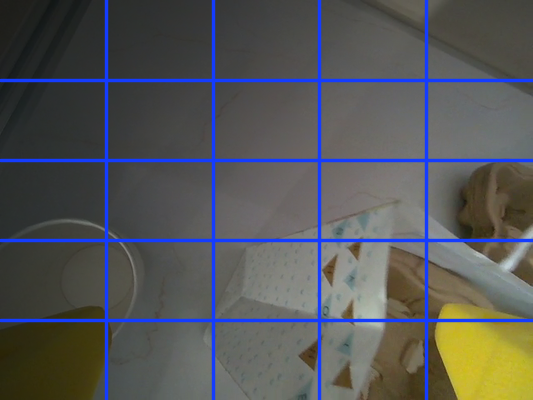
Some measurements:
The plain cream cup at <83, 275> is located 26.6 cm from the end effector's fingertips.
